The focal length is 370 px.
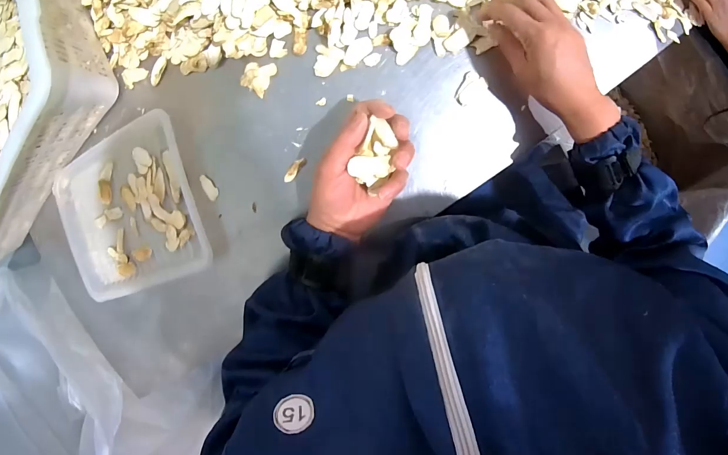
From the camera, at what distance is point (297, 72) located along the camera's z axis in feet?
1.218

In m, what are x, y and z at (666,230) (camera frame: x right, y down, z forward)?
(0.285, 0.009, 0.256)

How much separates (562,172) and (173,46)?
473mm

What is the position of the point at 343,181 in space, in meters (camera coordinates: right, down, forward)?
(-0.019, -0.043, 0.339)

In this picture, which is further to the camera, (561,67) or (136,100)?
(136,100)

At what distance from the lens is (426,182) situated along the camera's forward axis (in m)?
0.395

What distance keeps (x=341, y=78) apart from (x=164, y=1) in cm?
23.5

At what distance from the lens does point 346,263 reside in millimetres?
373

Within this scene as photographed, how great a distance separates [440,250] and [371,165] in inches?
4.39

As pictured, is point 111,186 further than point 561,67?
Yes

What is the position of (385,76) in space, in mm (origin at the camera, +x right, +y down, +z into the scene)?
(23, -162, 369)

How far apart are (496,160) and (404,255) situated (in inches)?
5.70

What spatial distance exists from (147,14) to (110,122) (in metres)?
0.156

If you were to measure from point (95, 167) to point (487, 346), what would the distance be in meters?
0.519

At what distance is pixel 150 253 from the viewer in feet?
1.397

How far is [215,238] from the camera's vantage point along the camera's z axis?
1.399 feet

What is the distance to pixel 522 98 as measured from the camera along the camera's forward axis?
0.364 metres

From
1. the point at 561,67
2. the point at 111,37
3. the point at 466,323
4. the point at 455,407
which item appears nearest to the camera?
the point at 455,407

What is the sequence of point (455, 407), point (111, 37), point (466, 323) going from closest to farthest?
1. point (455, 407)
2. point (466, 323)
3. point (111, 37)

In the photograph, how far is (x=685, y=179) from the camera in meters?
0.684

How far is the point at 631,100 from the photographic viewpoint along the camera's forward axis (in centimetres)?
75.0

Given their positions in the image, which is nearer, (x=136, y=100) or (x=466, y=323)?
(x=466, y=323)

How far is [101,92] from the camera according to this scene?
0.351m
